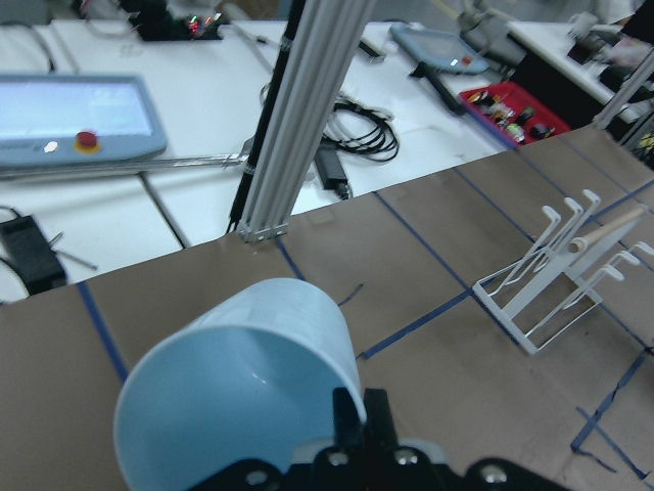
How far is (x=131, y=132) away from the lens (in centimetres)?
78.3

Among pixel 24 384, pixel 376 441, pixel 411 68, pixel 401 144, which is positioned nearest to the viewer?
pixel 376 441

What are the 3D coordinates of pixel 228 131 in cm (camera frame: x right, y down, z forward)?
(-19.7, -22.7, 92.6)

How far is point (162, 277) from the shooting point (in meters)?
0.568

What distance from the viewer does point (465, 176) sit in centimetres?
96.3

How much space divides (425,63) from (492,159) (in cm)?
46.5

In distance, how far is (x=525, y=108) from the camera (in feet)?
4.612

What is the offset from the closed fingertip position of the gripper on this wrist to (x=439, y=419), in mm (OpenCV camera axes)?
(120, 149, 407)

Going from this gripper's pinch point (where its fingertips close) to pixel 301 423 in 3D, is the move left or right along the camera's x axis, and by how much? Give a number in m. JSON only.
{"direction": "left", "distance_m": 0.024}

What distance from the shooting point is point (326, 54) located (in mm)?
465

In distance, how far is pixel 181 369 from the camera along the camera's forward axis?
0.591 feet

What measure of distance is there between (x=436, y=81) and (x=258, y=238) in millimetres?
919

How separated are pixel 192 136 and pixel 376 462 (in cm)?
84.5

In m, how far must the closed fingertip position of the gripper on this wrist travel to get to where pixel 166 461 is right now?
0.074

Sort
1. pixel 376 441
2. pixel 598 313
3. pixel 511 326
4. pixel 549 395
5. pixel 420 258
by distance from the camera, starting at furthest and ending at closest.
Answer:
pixel 598 313 → pixel 420 258 → pixel 511 326 → pixel 549 395 → pixel 376 441

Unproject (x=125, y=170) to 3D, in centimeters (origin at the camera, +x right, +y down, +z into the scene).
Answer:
(-31.7, -12.0, 73.6)

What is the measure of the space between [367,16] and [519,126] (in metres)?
1.024

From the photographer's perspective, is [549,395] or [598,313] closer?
[549,395]

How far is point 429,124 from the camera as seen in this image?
1.219m

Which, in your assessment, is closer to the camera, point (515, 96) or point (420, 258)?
point (420, 258)

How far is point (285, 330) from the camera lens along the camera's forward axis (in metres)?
0.140

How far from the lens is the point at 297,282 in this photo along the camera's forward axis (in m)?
0.212

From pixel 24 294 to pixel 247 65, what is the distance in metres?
0.747

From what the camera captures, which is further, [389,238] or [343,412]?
[389,238]

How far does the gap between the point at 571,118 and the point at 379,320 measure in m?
1.722

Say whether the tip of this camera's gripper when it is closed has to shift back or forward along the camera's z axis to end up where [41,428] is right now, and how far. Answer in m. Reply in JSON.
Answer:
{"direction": "forward", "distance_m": 0.265}

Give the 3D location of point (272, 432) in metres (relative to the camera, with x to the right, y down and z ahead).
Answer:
(-0.024, 0.077, 0.197)
